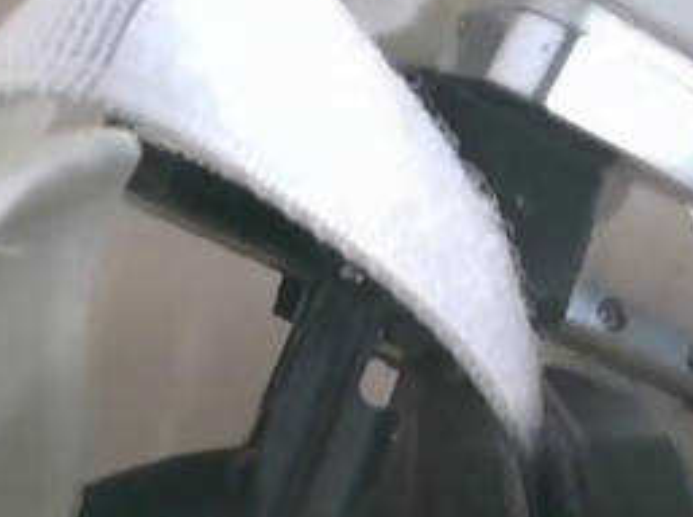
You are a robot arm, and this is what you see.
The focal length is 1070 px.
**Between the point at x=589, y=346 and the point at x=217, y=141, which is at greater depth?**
point at x=589, y=346

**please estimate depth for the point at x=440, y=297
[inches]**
3.2

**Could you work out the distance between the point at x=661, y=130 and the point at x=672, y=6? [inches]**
0.6

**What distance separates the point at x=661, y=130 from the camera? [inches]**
4.9

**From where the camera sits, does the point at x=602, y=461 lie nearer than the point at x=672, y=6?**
Yes

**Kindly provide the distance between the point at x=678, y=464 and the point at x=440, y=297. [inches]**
0.8

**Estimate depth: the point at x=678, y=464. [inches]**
2.8

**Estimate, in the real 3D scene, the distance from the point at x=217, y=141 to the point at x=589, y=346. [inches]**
4.3

